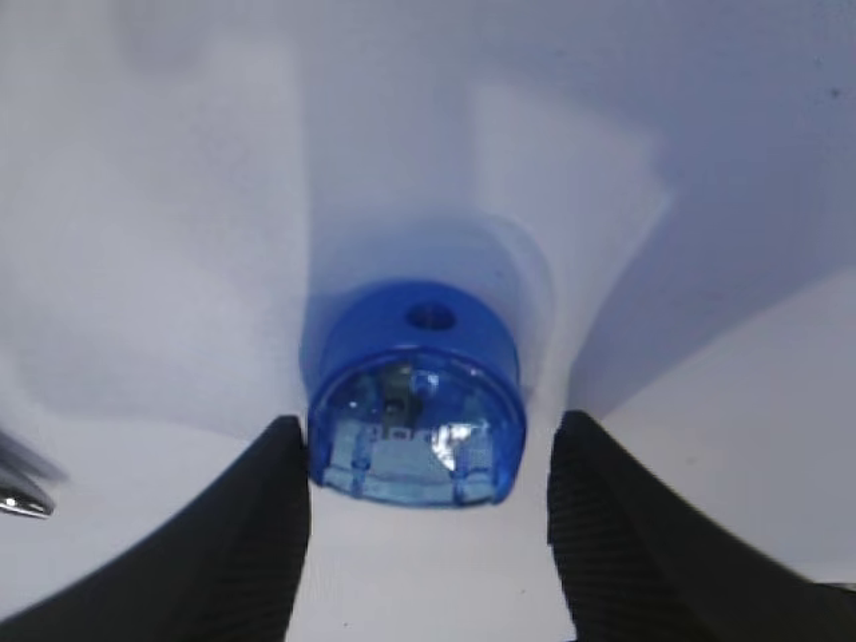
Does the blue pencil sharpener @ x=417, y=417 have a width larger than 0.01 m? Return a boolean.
True
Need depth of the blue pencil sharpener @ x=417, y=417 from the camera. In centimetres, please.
10.3 cm.
